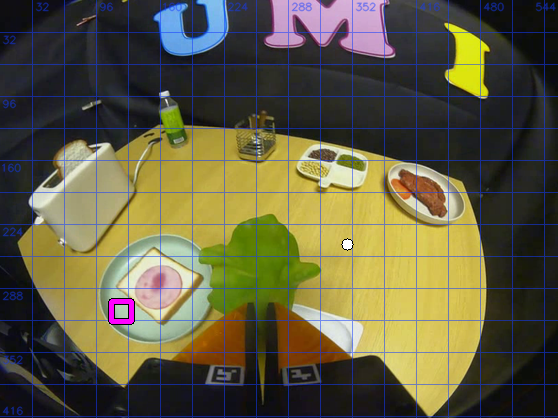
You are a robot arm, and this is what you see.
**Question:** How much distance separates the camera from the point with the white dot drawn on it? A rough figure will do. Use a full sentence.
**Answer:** From where the picture was taken, the point with the white dot drawn on it is about 357 mm away.

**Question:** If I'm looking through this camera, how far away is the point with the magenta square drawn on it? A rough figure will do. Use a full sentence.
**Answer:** The point with the magenta square drawn on it appears at a camera distance of 245 mm.

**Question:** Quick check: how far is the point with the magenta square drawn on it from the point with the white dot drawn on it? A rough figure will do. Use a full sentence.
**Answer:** The distance of the point with the magenta square drawn on it from the point with the white dot drawn on it is about 385 mm.

